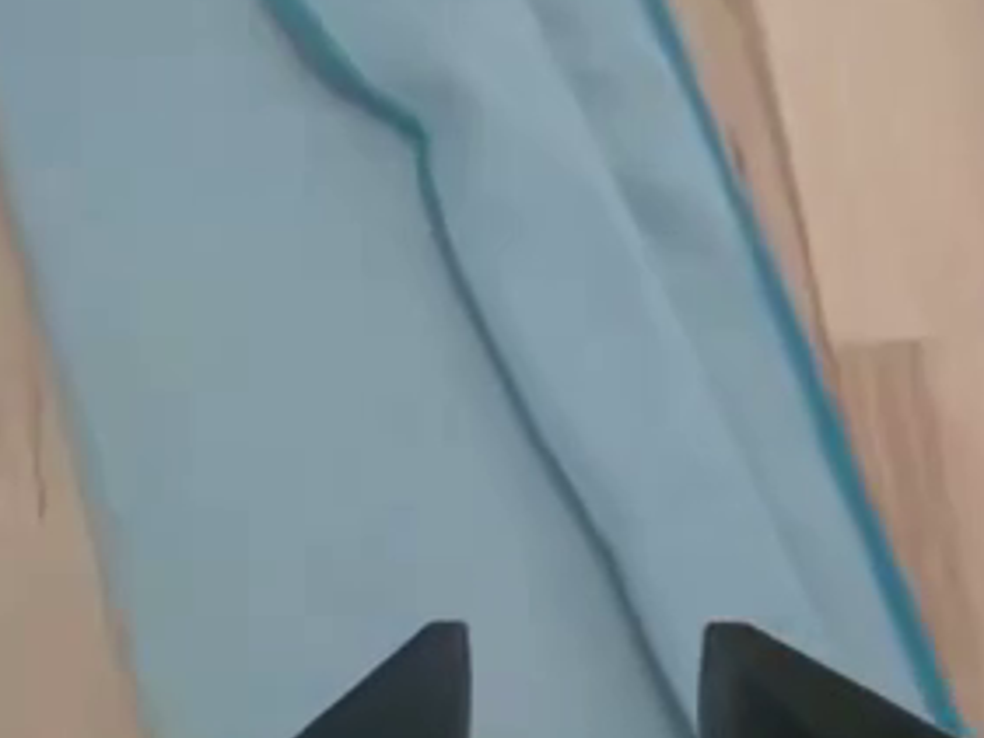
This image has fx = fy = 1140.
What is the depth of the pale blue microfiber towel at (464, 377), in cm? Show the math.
Real span ≈ 15.9 cm
Edges: (102, 523), (765, 258)
Span in pixels = sqrt((765 - 102)^2 + (523 - 258)^2) = 714 px
Distance = focal length * real span / span in pixels = 1140 * 15.9 / 714 = 25.4 cm
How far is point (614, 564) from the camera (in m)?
0.243
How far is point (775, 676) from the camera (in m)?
0.090
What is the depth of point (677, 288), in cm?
26.0
